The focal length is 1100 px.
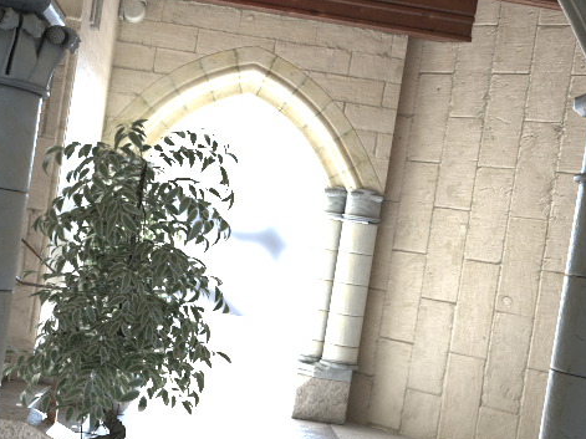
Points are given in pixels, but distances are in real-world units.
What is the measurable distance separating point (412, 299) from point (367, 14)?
6.94 ft

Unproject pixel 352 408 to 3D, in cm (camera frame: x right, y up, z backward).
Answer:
(46, -146, -846)

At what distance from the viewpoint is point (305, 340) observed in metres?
8.37

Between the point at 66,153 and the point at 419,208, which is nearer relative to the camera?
the point at 66,153

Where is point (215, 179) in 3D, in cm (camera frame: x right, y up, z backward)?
(-70, 36, -1002)

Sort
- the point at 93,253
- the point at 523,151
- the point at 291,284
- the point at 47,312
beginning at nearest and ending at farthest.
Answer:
the point at 93,253 → the point at 47,312 → the point at 523,151 → the point at 291,284

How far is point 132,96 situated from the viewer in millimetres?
8107

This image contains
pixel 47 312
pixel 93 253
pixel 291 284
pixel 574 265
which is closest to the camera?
pixel 574 265

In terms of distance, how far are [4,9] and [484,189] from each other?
5909mm

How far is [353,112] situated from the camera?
27.1 feet

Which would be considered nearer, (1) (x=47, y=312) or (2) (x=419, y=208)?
(1) (x=47, y=312)

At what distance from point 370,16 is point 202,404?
311cm

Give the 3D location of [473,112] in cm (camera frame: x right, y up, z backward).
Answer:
(131, 77, -810)

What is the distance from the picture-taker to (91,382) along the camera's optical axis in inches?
139

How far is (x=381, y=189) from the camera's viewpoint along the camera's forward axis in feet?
27.1

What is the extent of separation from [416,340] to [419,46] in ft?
7.29

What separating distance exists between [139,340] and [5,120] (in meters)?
1.29

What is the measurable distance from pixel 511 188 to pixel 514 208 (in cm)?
14

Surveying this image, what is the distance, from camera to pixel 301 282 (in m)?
10.1

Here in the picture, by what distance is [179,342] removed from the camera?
3753 mm

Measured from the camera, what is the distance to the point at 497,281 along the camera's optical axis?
781cm

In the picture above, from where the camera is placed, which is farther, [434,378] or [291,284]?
[291,284]

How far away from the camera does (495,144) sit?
26.1ft
